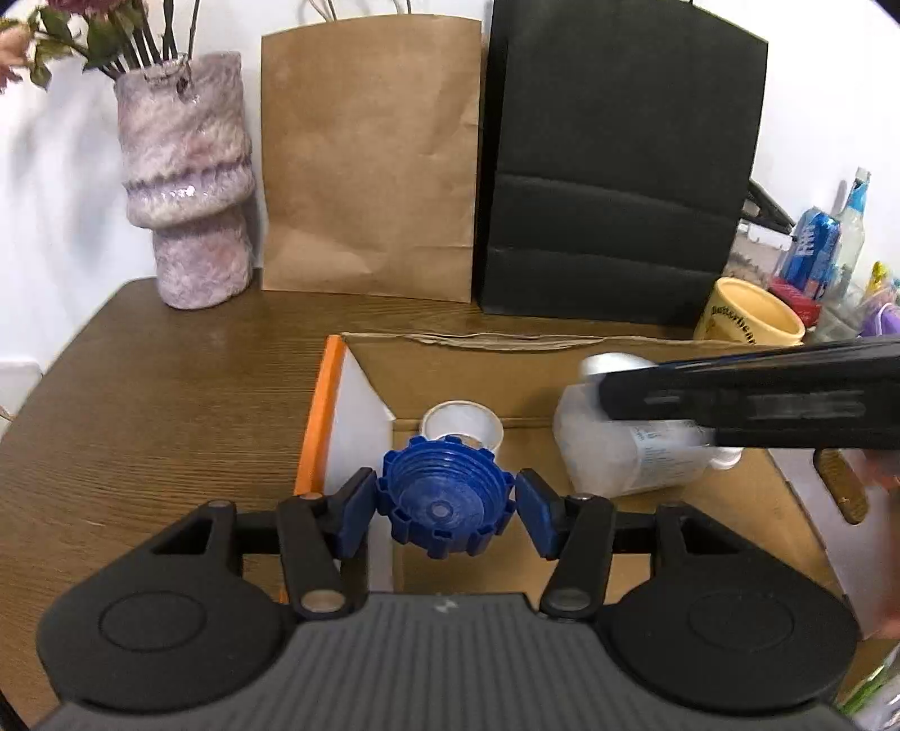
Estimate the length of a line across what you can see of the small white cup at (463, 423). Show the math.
Actual size ≈ 4.6 cm
Endpoints: (424, 414), (503, 433)
Apparent size = √((503 − 424)² + (433 − 414)²) = 81 px
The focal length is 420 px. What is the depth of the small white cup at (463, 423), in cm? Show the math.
Depth = focal length × actual size / apparent size = 420 × 4.6 / 81 = 23.9 cm
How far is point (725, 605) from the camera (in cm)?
4.9
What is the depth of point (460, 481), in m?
0.15
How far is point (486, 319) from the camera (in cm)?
37.5
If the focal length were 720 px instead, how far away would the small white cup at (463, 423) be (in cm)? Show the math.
Depth = focal length × actual size / apparent size = 720 × 4.6 / 81 = 40.9 cm
